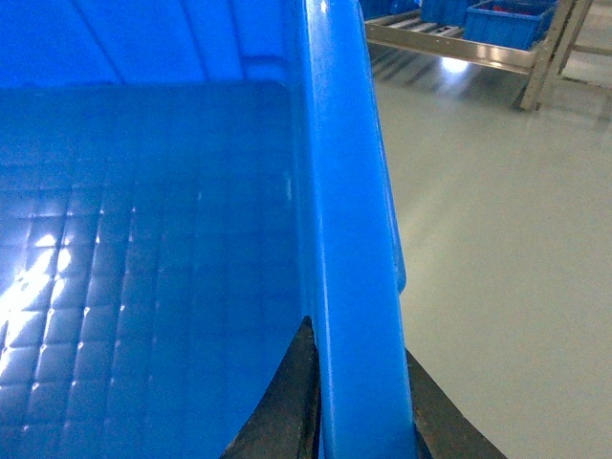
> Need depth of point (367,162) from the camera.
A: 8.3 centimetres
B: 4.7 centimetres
A
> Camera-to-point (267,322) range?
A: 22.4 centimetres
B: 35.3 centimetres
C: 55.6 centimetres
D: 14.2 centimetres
A
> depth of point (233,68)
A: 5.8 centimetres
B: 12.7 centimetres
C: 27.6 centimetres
C
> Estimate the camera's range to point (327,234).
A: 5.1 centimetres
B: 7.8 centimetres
B
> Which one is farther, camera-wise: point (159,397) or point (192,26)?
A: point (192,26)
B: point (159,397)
A
